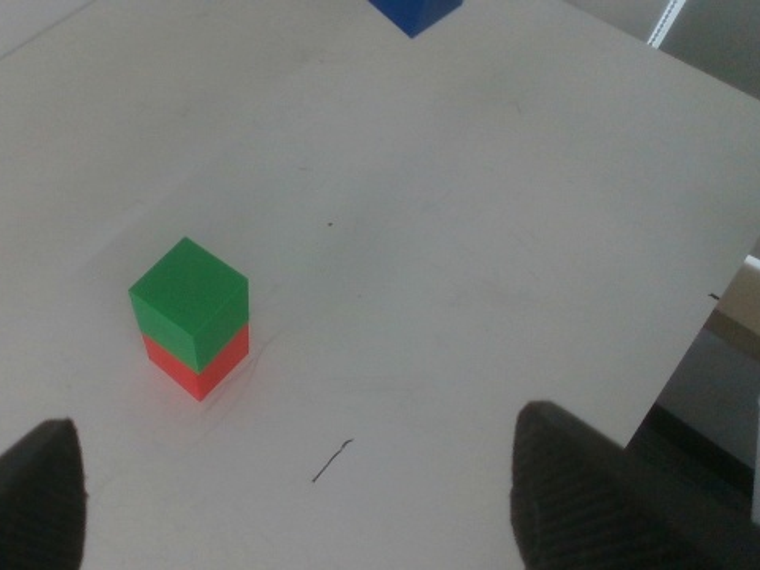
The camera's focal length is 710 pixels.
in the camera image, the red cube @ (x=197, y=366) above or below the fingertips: above
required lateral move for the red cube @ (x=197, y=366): left
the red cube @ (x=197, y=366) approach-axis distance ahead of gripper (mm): 296
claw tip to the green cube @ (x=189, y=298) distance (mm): 303
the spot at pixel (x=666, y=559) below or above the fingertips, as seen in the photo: below
